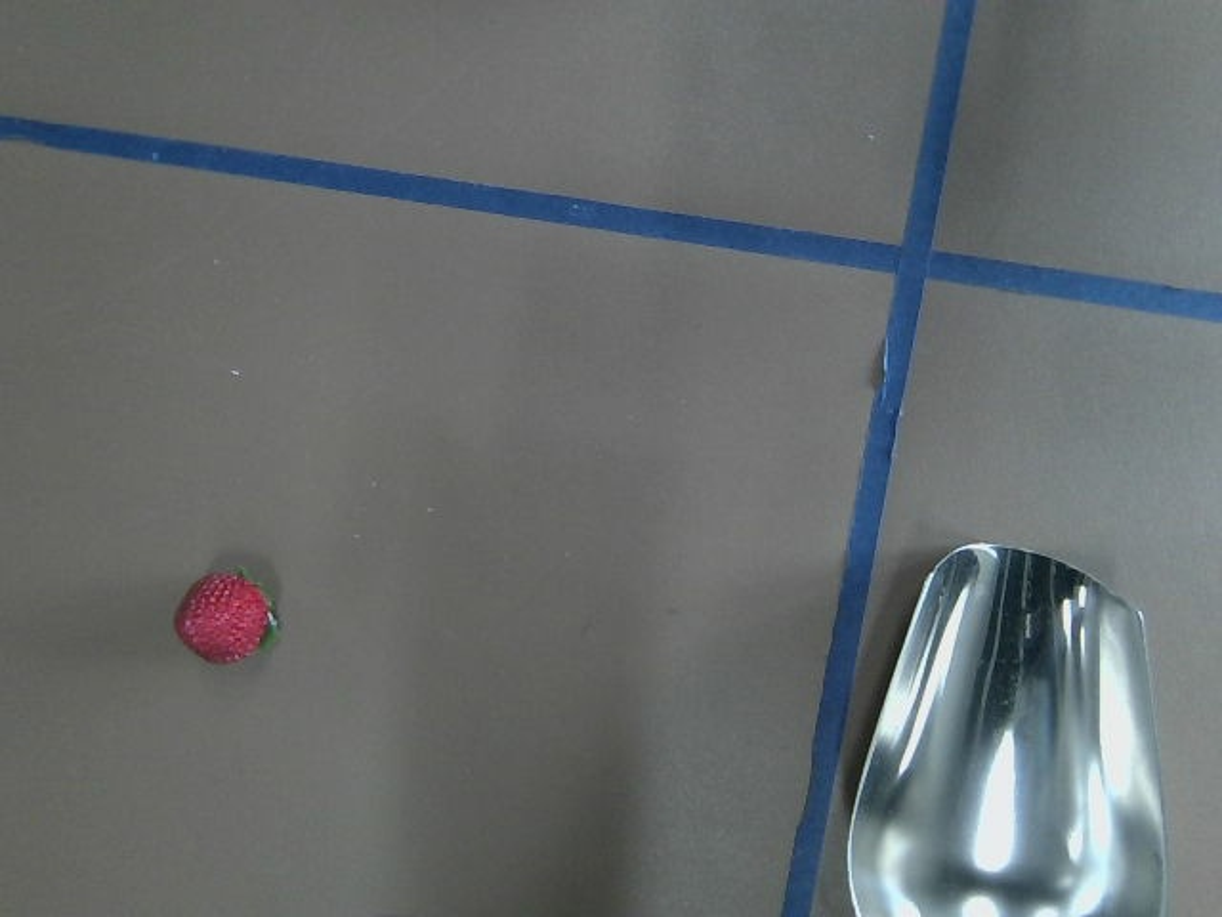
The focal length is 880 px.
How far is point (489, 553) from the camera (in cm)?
32.8
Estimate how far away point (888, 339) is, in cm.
31.4
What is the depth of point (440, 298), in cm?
32.9
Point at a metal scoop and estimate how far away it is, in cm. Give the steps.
Location: (1012, 793)
Edges: (877, 730), (1154, 730)
Apparent span = 1154 - 877 = 277 px
True span ~ 9.1 cm
Depth = focal length * true span / apparent span = 880 * 9.1 / 277 = 28.9 cm
